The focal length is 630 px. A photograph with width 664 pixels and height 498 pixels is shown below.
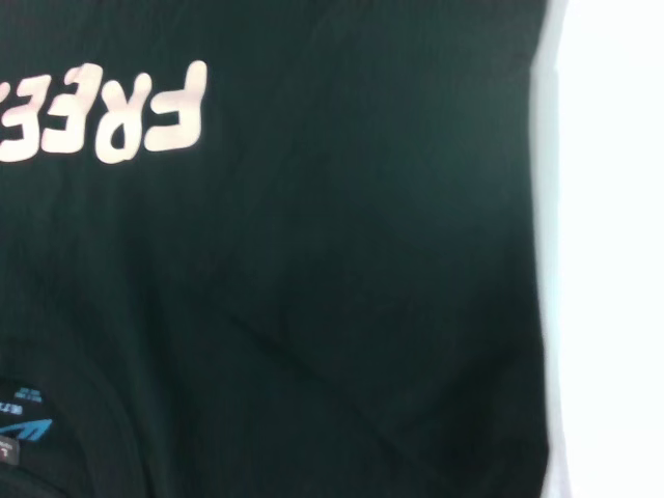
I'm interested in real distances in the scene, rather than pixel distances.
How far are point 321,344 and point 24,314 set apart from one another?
0.176 meters

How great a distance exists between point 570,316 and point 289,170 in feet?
0.438

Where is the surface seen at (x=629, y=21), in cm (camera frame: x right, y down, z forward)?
(10.6, -8.4, 23.2)

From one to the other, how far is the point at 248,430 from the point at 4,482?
0.459 feet

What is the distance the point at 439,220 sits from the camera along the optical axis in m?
0.244

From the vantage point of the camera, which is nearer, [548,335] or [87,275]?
[548,335]

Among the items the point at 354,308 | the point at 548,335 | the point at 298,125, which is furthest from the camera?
the point at 298,125

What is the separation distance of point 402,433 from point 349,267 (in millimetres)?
68

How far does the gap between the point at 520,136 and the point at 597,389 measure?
9.5 centimetres

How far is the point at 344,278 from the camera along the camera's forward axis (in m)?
0.255

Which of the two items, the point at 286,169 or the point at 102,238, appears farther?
the point at 102,238

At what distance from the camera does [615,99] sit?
0.227 m

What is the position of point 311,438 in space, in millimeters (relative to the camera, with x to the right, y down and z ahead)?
(-10, 72, 244)

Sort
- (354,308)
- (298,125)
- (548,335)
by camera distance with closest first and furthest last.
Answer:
(548,335), (354,308), (298,125)

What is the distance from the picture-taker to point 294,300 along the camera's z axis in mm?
263

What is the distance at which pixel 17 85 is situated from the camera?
386 mm

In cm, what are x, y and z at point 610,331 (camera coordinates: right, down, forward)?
(9.0, 2.6, 20.9)

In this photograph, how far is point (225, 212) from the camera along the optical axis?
29.1 cm

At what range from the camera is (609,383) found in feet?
0.674

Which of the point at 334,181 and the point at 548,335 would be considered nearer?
the point at 548,335

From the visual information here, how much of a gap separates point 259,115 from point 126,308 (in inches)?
4.42

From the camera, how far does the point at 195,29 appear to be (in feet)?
1.083

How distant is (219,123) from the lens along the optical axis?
30.6cm
